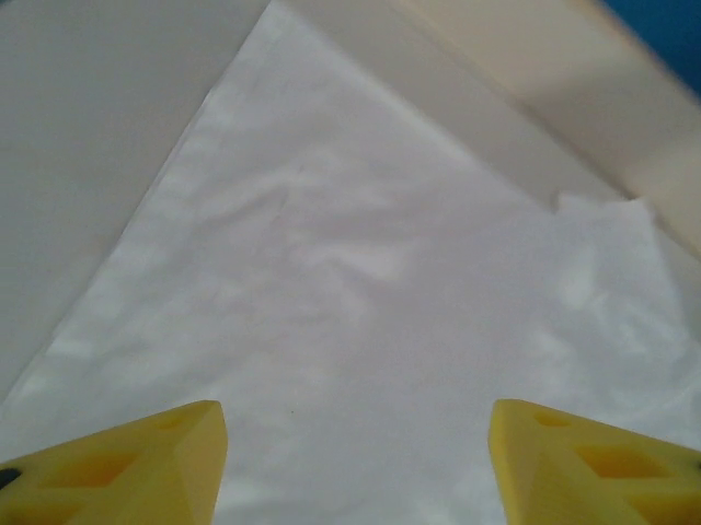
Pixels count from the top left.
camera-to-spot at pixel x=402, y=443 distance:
0.317 m
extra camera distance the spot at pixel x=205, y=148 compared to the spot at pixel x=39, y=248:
0.064 m
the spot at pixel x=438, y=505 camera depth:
0.315 m
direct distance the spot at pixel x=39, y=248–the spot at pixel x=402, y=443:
0.271 m
